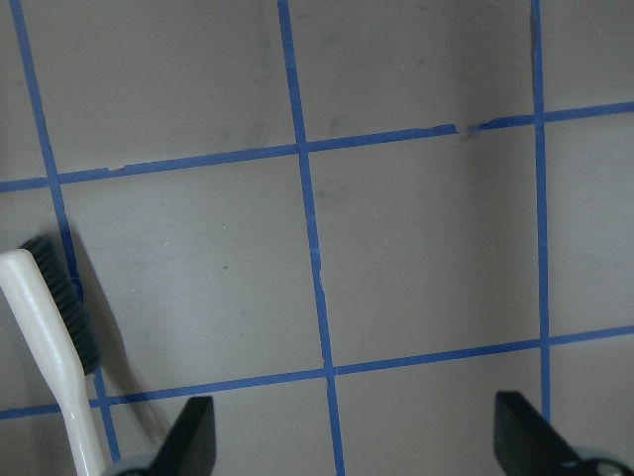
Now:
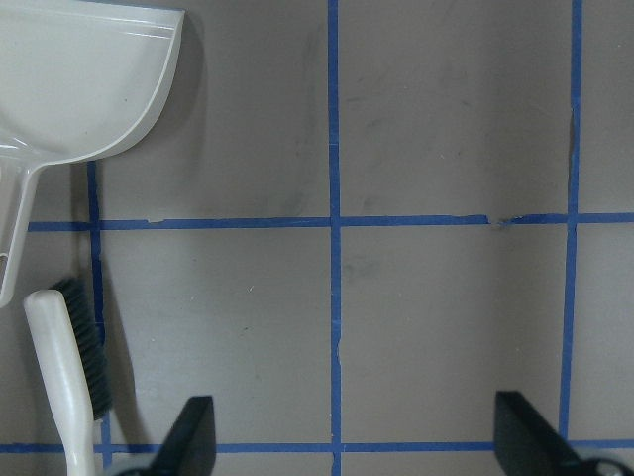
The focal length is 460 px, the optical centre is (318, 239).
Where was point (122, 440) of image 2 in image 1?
[117, 392]
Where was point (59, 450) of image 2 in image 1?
[56, 409]
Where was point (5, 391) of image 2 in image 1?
out of view
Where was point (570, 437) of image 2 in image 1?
[551, 334]
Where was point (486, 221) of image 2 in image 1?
[454, 130]
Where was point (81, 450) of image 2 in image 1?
[77, 404]
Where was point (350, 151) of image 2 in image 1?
[308, 71]
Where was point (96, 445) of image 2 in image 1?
[92, 400]
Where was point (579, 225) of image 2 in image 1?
[546, 124]
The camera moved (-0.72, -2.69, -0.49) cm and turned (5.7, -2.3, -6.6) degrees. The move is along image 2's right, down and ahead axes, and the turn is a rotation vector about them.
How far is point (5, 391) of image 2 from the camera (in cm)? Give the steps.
In image 1: out of view, so can't triangulate
Depth ~ 48.3 cm
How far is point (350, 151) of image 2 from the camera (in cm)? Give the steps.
In image 1: (308, 71)
Lens distortion: small
Without the rotation = (308, 71) rotated by (-5.7, 2.3, 6.6) degrees = (343, 122)
Parallax in y = 122 - 151 = -29 px
Pixels from centre = 122 - 239 = -117 px
Depth = (focal length * move down - pixels from centre * move ahead) / parallax = (460 * (-2.69) - (-117) * (-0.49)) / (-29) = (-1237.4 - 57.33) / (-29) = -1294.73 / (-29) = 44.6 cm
